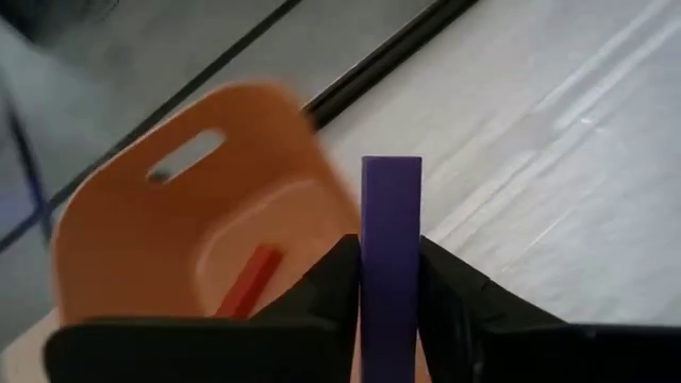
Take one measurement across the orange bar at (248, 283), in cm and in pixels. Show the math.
True span ≈ 2.3 cm
Opposite edges: (238, 277), (261, 291)
Span in the image = √((261 - 238)² + (291 - 277)²) = 27 px
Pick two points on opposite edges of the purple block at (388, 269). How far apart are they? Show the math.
True span ≈ 1.4 cm
Opposite edges: (362, 269), (417, 270)
Span in the image = √((417 - 362)² + (270 - 269)²) = 55 px
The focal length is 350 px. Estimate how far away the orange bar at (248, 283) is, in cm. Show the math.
Distance from the camera = focal length · true span / span in the image = 350 · 2.3 / 27 = 29.8 cm
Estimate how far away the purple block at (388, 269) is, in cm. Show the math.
Distance from the camera = focal length · true span / span in the image = 350 · 1.4 / 55 = 8.9 cm
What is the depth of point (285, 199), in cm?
32.3
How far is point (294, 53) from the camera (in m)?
1.560
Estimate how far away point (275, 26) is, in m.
1.643
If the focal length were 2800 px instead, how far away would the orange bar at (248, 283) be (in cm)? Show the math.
Distance from the camera = focal length · true span / span in the image = 2800 · 2.3 / 27 = 238.5 cm
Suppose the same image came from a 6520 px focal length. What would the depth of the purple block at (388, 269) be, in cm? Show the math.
Distance from the camera = focal length · true span / span in the image = 6520 · 1.4 / 55 = 166.0 cm
